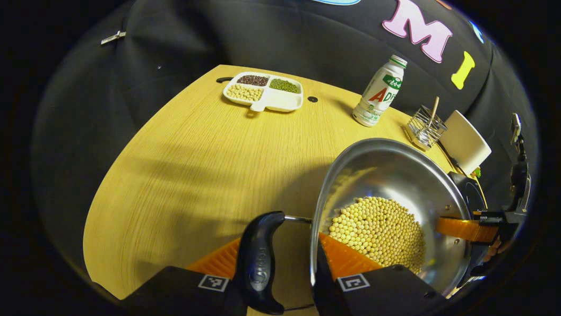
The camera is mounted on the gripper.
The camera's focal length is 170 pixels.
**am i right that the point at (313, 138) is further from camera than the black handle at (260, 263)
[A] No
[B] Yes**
[B]

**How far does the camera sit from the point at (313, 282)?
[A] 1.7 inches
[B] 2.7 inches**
[B]

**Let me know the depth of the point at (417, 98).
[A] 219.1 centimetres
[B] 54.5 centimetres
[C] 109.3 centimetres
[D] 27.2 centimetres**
[B]

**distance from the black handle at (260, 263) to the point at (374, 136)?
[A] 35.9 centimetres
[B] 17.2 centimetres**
[A]

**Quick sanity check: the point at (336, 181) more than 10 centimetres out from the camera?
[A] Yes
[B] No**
[A]

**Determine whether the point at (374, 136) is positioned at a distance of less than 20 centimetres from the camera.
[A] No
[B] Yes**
[A]

